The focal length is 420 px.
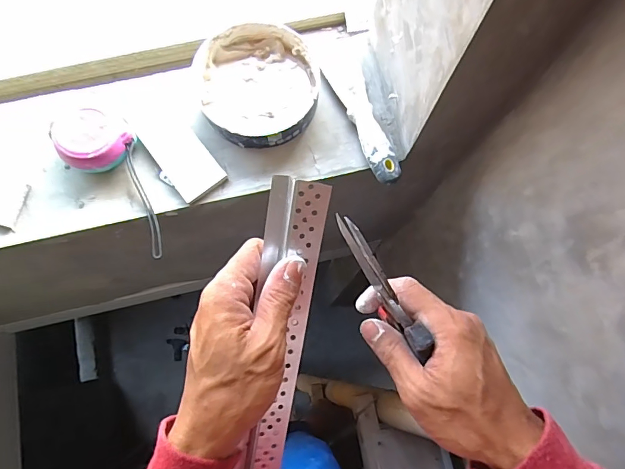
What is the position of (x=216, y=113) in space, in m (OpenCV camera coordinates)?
(-0.112, -0.141, 0.490)

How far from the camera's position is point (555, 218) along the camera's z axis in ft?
1.245

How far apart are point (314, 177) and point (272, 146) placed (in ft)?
0.208

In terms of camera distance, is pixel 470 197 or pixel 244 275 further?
pixel 470 197

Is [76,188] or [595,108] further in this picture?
[76,188]

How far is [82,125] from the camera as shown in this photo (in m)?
0.472

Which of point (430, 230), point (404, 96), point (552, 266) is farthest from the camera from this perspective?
point (430, 230)

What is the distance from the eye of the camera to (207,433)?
0.228 meters

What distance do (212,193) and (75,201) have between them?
0.160m

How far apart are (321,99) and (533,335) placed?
36.9 centimetres

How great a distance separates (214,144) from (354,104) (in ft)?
0.582

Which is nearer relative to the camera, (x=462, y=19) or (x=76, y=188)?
(x=462, y=19)

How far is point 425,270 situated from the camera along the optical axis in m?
0.807

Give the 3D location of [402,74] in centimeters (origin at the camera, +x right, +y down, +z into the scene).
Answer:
(9.9, -17.5, 45.9)

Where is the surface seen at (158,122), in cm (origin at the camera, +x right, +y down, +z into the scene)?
(-18.7, -13.6, 50.7)

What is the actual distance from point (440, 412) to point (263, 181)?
33.0 centimetres

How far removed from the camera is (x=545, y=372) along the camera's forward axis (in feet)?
1.490

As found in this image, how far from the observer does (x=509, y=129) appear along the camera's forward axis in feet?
1.404

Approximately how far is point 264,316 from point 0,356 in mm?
1150

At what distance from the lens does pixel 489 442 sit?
9.62 inches

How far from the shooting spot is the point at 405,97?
466 millimetres

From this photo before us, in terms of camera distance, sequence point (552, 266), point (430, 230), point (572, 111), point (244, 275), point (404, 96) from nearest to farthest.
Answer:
point (244, 275) < point (572, 111) < point (552, 266) < point (404, 96) < point (430, 230)

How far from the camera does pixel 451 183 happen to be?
1.933ft
